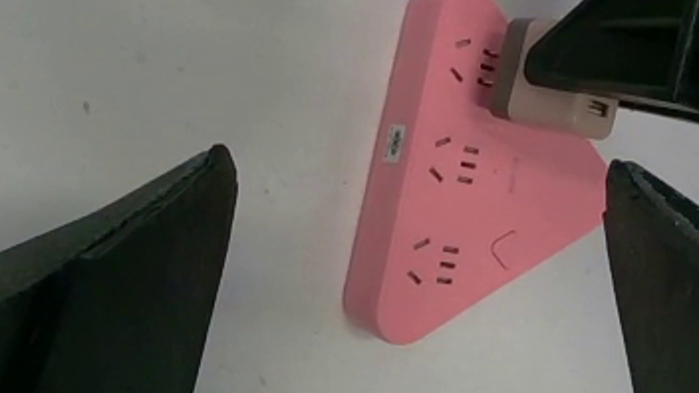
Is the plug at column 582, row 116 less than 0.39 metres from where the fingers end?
yes
